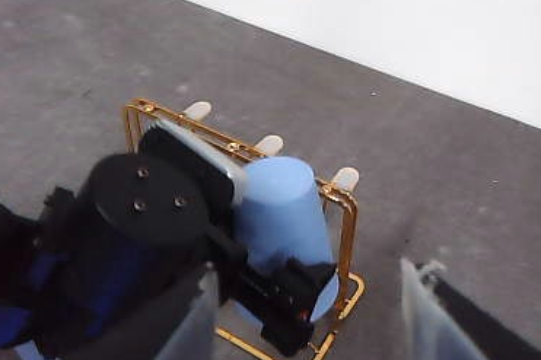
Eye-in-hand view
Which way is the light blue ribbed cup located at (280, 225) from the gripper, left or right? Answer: left
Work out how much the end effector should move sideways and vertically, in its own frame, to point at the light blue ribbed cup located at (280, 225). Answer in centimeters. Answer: 2.3 to the left and 9.0 down
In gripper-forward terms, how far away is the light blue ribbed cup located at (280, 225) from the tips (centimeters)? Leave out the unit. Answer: 20.8
